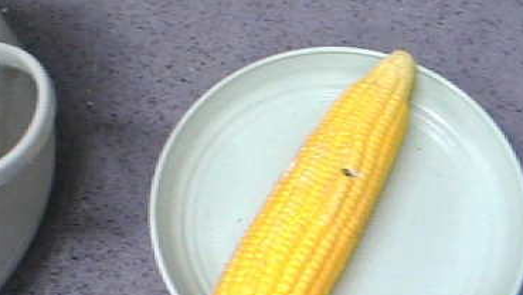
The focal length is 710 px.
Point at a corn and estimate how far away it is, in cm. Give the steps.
Position in the image: (287, 265)
Edge pixels: (285, 172), (366, 219)
Apparent size = sqrt((366 - 285)^2 + (219 - 172)^2) = 94 px
Actual size: about 4.6 cm
Depth = focal length * actual size / apparent size = 710 * 4.6 / 94 = 34.7 cm
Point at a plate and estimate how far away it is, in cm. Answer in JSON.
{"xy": [447, 238], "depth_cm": 37.1}
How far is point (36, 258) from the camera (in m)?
0.394
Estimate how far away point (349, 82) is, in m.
0.409
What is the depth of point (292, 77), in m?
0.411
